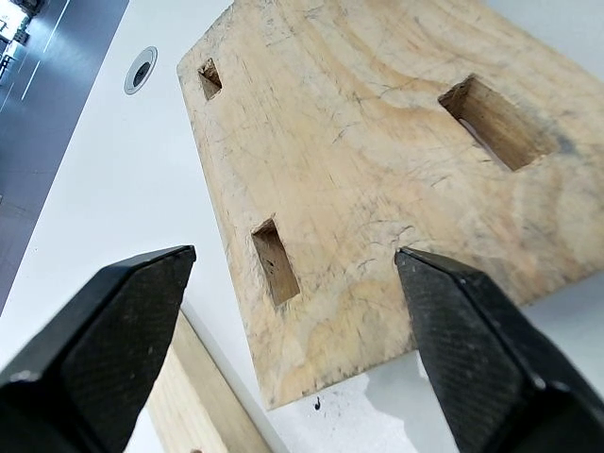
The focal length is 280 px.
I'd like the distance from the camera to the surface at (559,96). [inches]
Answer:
around 3.5 inches
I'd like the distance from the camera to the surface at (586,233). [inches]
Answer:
around 3.1 inches
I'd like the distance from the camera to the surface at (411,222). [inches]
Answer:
around 3.8 inches
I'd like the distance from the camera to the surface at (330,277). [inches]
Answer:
around 4.1 inches
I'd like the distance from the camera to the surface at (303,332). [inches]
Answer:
around 4.1 inches
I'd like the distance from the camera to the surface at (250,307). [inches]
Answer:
around 4.5 inches
